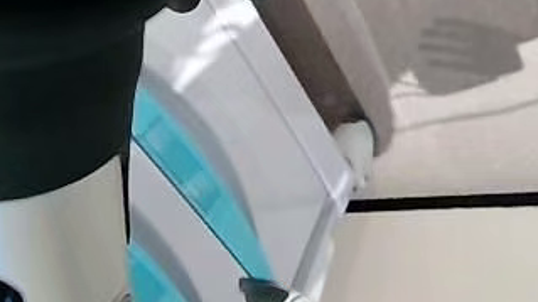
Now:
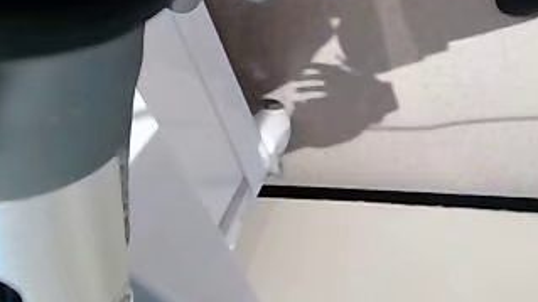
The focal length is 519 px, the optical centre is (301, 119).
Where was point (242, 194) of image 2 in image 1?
[328, 212]
